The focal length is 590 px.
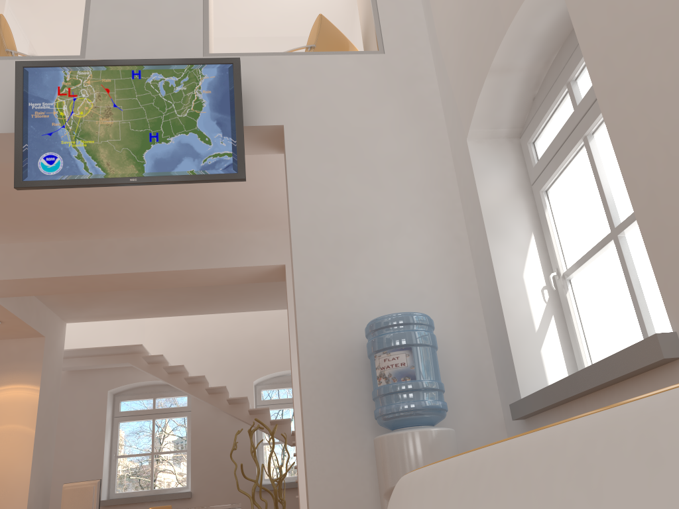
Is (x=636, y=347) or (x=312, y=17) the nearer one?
(x=636, y=347)

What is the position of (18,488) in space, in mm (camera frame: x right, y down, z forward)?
(-3806, 2775, 6981)

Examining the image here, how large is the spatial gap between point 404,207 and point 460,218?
37 centimetres

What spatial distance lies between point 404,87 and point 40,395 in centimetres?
615

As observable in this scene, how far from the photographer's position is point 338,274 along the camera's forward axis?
357 cm

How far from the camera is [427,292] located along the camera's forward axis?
357 cm

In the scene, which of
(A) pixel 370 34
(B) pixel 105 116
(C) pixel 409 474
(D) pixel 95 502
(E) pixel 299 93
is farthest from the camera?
(D) pixel 95 502

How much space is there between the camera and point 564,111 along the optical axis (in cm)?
358

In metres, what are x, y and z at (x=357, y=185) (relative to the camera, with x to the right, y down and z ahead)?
(0.12, -0.45, 3.83)

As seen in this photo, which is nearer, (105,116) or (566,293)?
(566,293)

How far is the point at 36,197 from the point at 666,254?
511 centimetres

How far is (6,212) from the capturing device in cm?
548

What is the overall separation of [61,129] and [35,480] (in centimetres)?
538

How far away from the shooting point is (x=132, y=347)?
863 cm

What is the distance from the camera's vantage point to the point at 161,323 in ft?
32.4

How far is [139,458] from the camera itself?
10942 millimetres

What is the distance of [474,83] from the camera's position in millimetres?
3481

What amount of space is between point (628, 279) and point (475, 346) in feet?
3.47

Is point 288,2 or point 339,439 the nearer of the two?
point 339,439

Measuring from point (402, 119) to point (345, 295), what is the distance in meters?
1.36

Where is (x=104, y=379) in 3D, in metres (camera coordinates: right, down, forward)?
(-3.77, 2.00, 9.42)

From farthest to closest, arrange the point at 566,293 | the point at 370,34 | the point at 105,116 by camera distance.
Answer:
the point at 370,34 → the point at 105,116 → the point at 566,293

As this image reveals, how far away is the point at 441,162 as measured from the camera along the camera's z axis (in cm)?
395
